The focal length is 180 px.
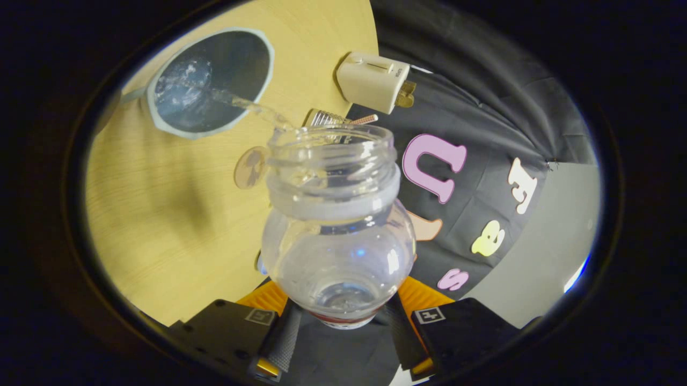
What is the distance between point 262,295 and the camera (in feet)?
0.293

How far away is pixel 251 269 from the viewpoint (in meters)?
0.539

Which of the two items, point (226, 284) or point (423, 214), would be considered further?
point (423, 214)

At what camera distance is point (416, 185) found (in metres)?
0.782

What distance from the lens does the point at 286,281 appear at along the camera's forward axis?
0.076 metres

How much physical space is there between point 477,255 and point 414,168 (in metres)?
0.750

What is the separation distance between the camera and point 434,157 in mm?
750

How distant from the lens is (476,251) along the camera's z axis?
804mm

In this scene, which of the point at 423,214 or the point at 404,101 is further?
the point at 423,214

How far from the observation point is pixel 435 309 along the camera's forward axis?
0.219 ft

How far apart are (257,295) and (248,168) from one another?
28.6cm

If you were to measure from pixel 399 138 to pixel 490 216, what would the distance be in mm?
717

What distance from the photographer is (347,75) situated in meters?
0.327

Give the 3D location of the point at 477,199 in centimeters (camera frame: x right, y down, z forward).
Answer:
(69.1, -0.4, 75.0)

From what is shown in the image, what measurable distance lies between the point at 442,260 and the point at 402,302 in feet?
3.177

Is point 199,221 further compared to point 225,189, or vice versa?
point 225,189

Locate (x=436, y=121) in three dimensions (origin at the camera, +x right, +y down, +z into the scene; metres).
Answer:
(0.438, -0.447, 0.712)

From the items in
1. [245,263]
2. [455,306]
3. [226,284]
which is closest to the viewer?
[455,306]

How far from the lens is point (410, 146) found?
0.754 metres

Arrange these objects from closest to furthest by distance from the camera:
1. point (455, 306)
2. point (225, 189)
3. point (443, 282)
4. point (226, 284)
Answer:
point (455, 306), point (225, 189), point (226, 284), point (443, 282)

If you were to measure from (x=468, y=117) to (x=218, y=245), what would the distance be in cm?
118.3

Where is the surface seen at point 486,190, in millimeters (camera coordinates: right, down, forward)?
(751, -61, 734)

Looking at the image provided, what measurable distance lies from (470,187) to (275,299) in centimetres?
95.7
